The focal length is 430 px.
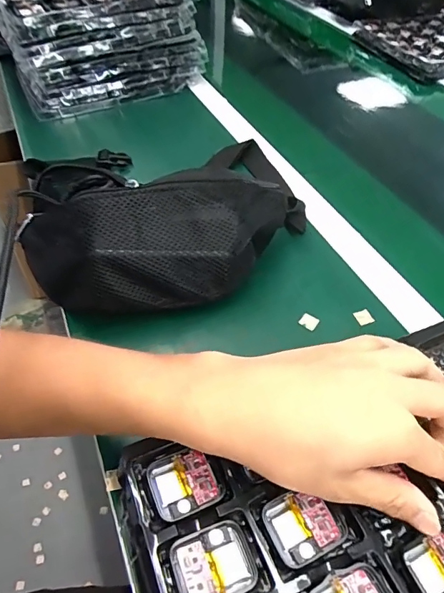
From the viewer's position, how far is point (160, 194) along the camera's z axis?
1.264 ft

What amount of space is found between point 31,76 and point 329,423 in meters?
0.648

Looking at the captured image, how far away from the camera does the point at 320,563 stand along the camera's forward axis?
0.779ft

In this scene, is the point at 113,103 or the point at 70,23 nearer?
the point at 70,23

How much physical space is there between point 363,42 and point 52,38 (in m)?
0.654

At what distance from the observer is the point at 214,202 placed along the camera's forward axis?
40.6cm

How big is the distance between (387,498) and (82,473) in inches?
35.81

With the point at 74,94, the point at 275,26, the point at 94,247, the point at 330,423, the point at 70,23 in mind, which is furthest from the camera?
the point at 275,26

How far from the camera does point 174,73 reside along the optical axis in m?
0.714

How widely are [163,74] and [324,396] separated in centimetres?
64.3

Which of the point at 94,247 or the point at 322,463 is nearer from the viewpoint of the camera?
the point at 322,463

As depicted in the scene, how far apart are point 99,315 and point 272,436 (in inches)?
9.62

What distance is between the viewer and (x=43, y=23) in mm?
581

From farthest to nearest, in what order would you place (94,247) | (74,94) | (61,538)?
(61,538) > (74,94) > (94,247)

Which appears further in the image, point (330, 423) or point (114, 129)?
point (114, 129)

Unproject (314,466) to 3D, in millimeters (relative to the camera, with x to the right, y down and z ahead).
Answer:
(47, 86, 220)

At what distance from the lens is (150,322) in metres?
0.421

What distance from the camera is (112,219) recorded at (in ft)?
1.214

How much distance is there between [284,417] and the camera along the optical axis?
219 millimetres

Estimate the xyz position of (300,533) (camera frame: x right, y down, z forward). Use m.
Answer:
(0.045, 0.135, 0.245)

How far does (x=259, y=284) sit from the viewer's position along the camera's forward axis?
440 millimetres

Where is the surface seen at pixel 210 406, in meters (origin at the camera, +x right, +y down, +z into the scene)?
(-0.006, 0.057, 0.224)

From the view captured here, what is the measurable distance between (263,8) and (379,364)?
4.074 feet
